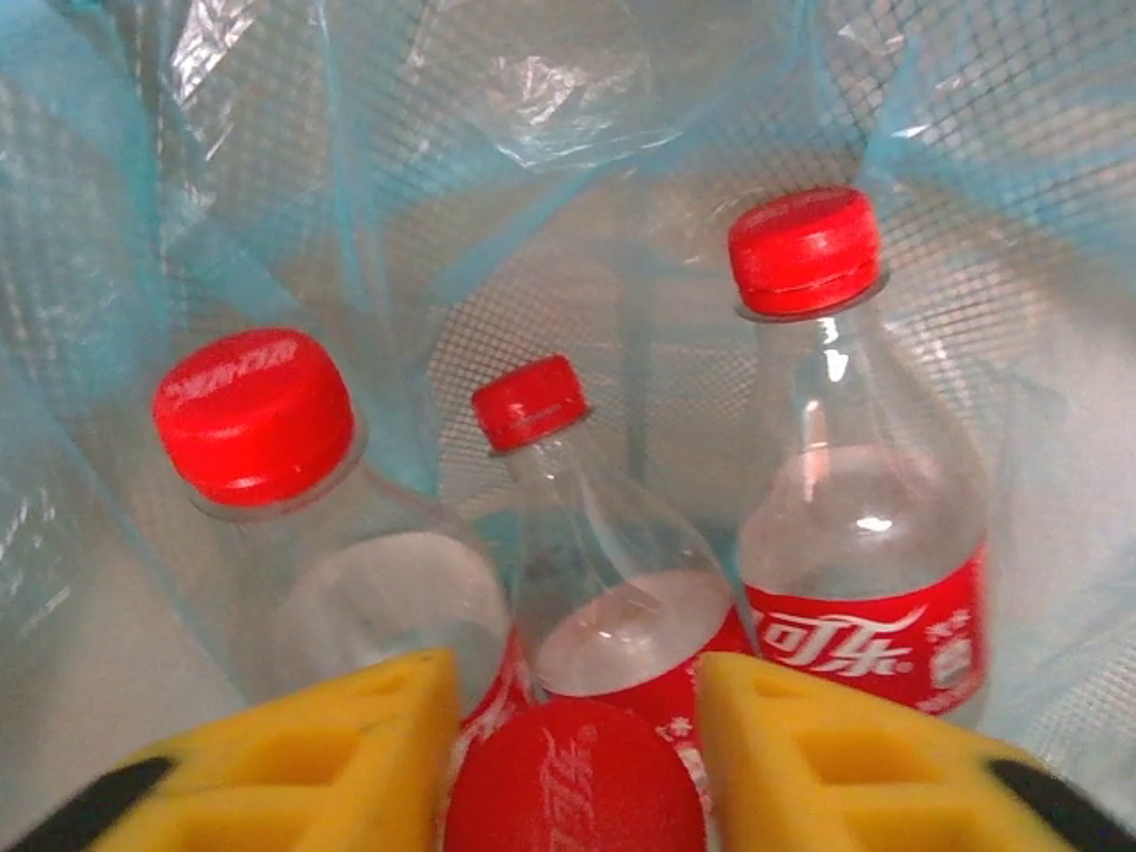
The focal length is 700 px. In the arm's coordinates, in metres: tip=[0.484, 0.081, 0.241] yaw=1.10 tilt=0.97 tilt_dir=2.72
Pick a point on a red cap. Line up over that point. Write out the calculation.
Red cap: pixel (572, 801)
Going straight down, the gripper lands at: (575, 685)
Offset right in the image ≈ 0.001 m
Offset up in the image ≈ -0.014 m
Image right, in the arm's axes = (cos(yaw), sin(yaw)) = (cos(1.10), sin(1.10)) = (0.454, 0.891)
Image up, in the arm's axes = (-sin(yaw), cos(yaw)) = (-0.891, 0.454)
Move = offset right × image right + offset up × image up = 0.001 × (0.454, 0.891) + (-0.014) × (-0.891, 0.454) = (0.013, -0.005) m
Goal = tip + move = (0.484, 0.081) + (0.013, -0.005) = (0.497, 0.076) m
Length of the move = √(0.013² + (-0.005)²) = 0.014 m
Lined up already (within 0.02 m)? 0.014 < 0.02, so yes
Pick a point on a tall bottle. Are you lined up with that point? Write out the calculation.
Tall bottle: pixel (870, 568)
Going straight down, the gripper lands at: (575, 685)
Offset right in the image ≈ 0.064 m
Offset up in the image ≈ 0.034 m
Image right, in the arm's axes = (cos(yaw), sin(yaw)) = (cos(1.10), sin(1.10)) = (0.454, 0.891)
Image up, in the arm's axes = (-sin(yaw), cos(yaw)) = (-0.891, 0.454)
Move = offset right × image right + offset up × image up = 0.064 × (0.454, 0.891) + 0.034 × (-0.891, 0.454) = (-0.001, 0.072) m
Goal = tip + move = (0.484, 0.081) + (-0.001, 0.072) = (0.483, 0.153) m
Length of the move = √((-0.001)² + 0.072²) = 0.072 m
Lined up (within 0.02 m)? 0.072 ≥ 0.02, so no
